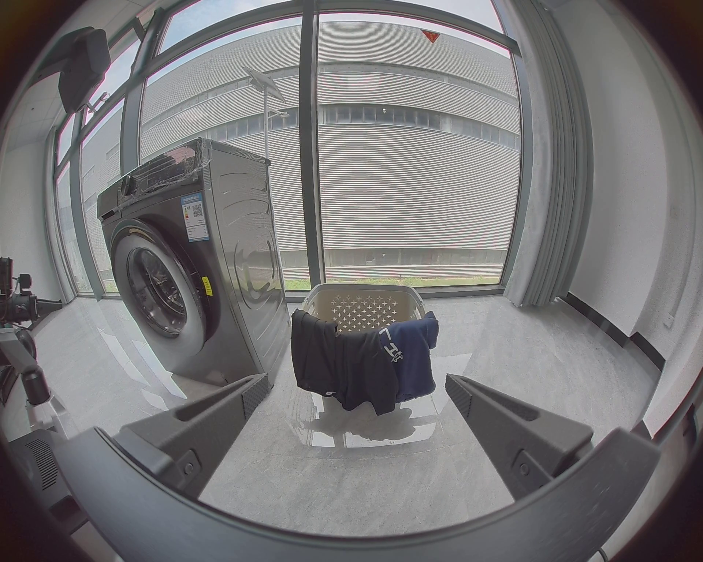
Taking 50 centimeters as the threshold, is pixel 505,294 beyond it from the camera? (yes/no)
yes
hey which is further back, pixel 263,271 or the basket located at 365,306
The basket located at 365,306 is more distant.
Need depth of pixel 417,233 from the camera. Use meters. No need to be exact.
Maybe 1.19 meters.
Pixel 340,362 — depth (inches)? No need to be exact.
About 20 inches from the camera.
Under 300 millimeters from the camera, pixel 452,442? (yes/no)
no
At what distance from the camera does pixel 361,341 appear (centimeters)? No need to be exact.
Its depth is about 49 centimeters.
